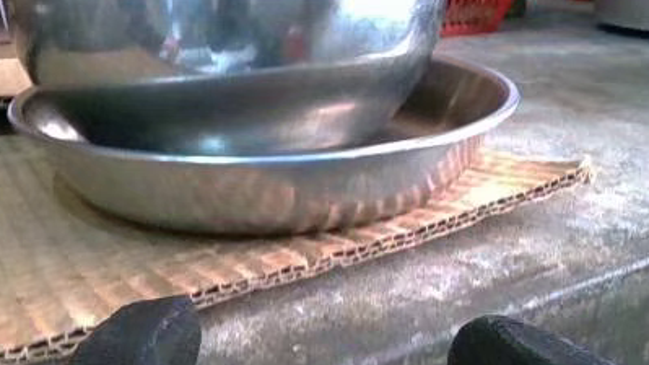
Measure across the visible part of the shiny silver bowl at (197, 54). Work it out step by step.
True size ≈ 12.6 cm
Endpoints: (18, 54), (430, 54)
Size in the image = 430 - 18 = 412 px
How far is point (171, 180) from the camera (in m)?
0.17
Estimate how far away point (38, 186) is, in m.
0.23
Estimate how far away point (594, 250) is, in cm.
20.0
